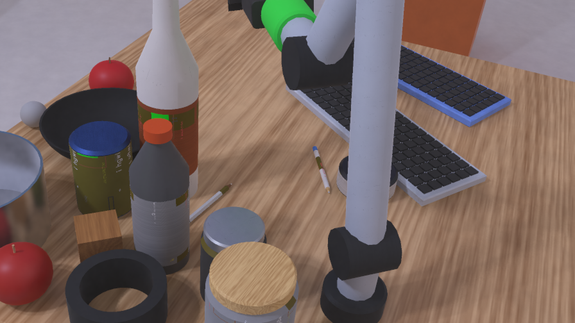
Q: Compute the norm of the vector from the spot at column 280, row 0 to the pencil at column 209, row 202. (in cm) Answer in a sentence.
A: A string stretched from the spot at column 280, row 0 to the pencil at column 209, row 202 would measure 28.4 centimeters.
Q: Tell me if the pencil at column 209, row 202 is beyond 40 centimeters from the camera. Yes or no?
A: yes
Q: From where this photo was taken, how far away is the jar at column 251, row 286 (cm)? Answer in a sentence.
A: The z-distance from the camera to the jar at column 251, row 286 is 54.7 centimeters.
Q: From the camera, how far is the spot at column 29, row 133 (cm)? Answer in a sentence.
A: Relative to the camera, the spot at column 29, row 133 sits at a depth of 95.3 centimeters.
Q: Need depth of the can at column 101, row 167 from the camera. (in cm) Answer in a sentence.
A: The distance between the lens and the can at column 101, row 167 is 76.2 centimeters.
